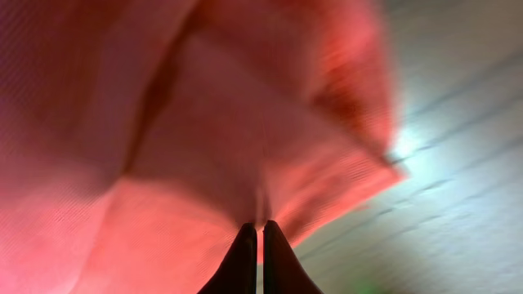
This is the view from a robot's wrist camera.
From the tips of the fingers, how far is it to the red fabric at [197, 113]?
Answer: about 2 inches
